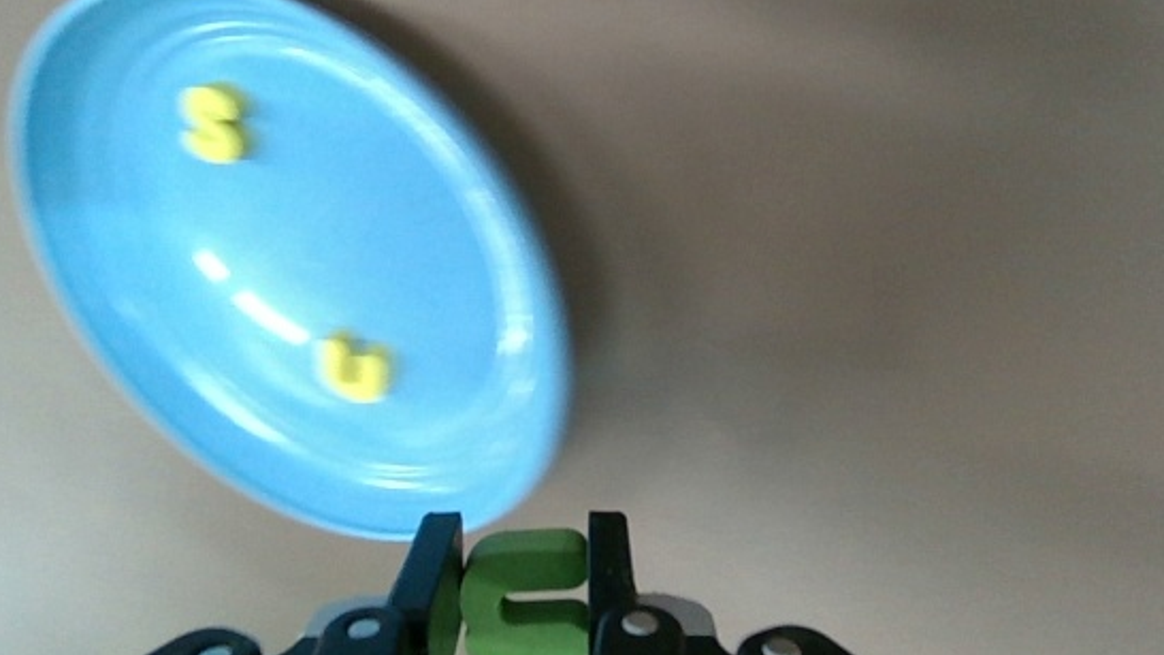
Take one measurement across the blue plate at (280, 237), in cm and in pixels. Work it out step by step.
Actual span ≈ 19.2 cm
Opposite edges: (54, 15), (529, 490)
Apparent span = √((529 − 54)² + (490 − 15)²) = 672 px
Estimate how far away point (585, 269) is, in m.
0.234
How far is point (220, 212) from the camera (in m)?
0.272
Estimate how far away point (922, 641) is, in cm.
25.7
